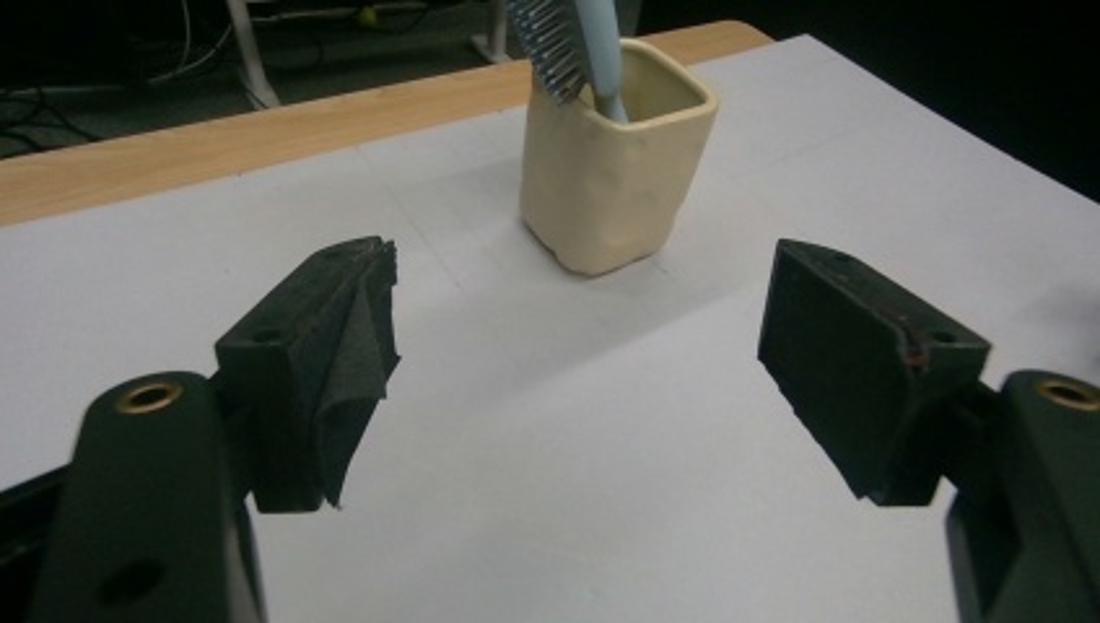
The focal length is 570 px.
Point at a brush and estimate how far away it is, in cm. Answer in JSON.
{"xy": [566, 29], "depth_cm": 23.6}
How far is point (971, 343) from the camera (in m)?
0.073
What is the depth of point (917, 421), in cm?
7.6
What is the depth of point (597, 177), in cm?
28.6
